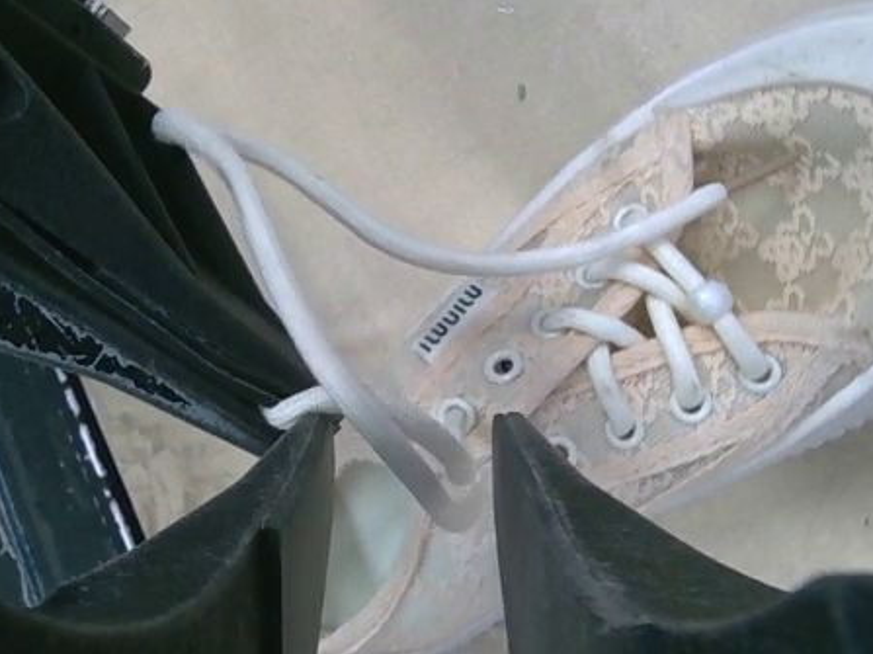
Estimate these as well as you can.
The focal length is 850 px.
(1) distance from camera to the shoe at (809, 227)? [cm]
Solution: 19
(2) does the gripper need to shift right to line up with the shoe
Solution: yes
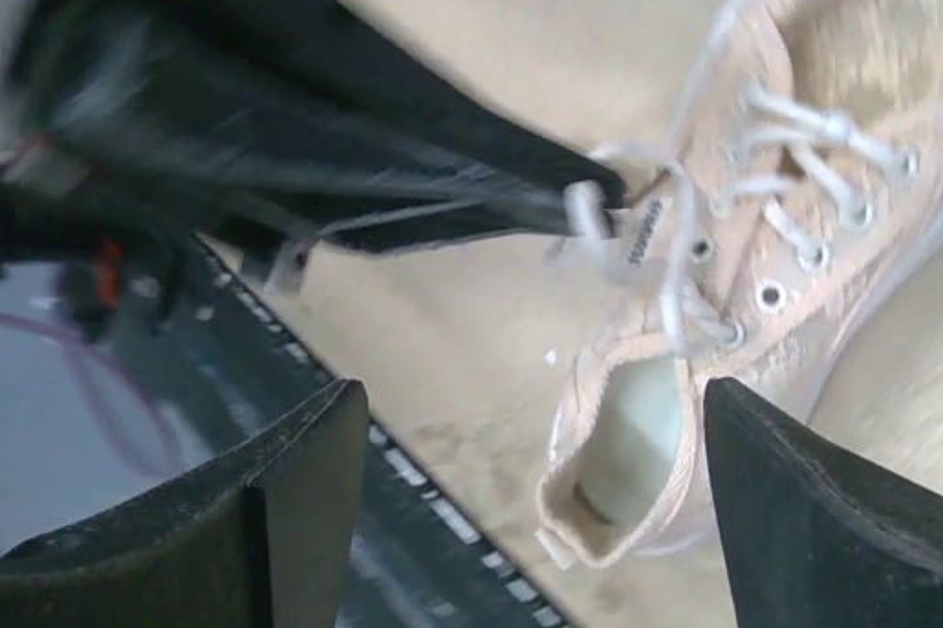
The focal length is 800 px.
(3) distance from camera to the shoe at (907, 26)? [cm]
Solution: 21
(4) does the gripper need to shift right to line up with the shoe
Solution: yes
